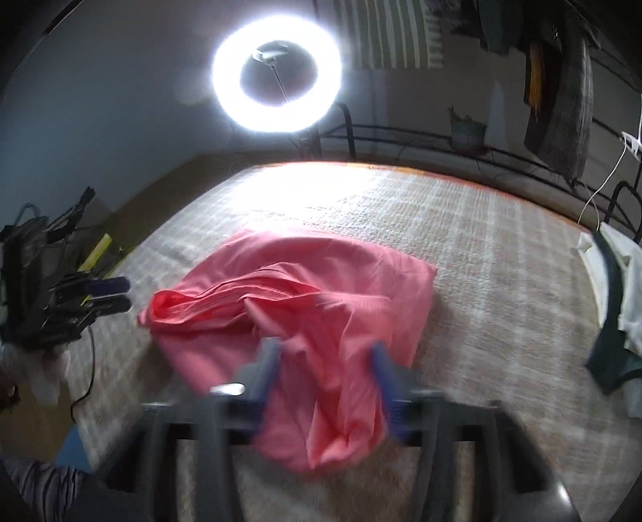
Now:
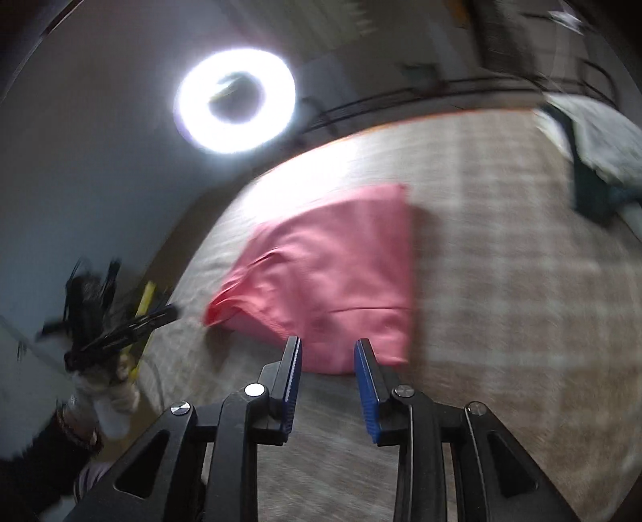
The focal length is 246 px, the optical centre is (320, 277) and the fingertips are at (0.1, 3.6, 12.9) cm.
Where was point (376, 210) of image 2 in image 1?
[393, 284]
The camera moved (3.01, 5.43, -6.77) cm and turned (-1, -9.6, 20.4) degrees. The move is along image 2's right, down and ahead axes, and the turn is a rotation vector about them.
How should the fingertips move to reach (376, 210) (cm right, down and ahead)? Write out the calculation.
Same point in image 1: (393, 284)
Lens distortion: small
Without the rotation = (393, 284) rotated by (1, 9.6, -20.4) degrees = (437, 245)
Disparity in x = 437 - 376 = 61 px
Pixels from centre = 437 - 320 = 117 px
Depth = (focal length · move right - pixels from centre · move ahead) / disparity = (246 · 3.01 - 117 · (-6.77)) / 61 = (740.46 - (-792.09)) / 61 = 1532.55 / 61 = 25.1 cm
Right of the camera ≈ 6.0 cm
Down from the camera ≈ -7.1 cm
Offset = (right, down, depth) - fingertips = (6.0, -7.1, 25.1) - (0.1, 3.6, 12.9) = (5.9, -10.7, 12.2) cm
If I closed now, would that point be between the fingertips? no
